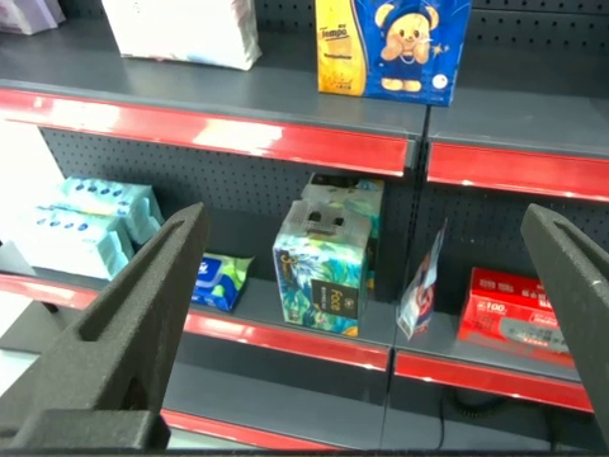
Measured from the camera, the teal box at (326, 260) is 602 millimeters away.
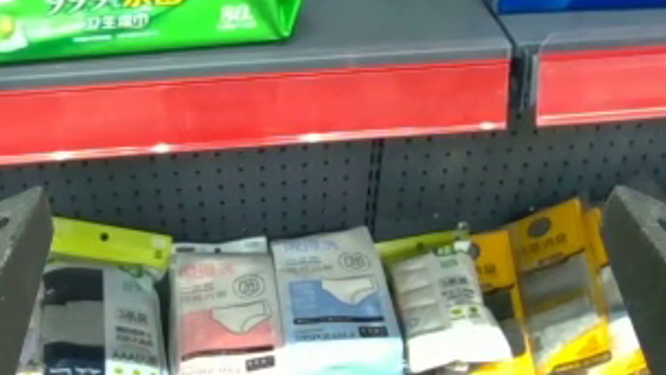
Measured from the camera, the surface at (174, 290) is 767 millimeters away.
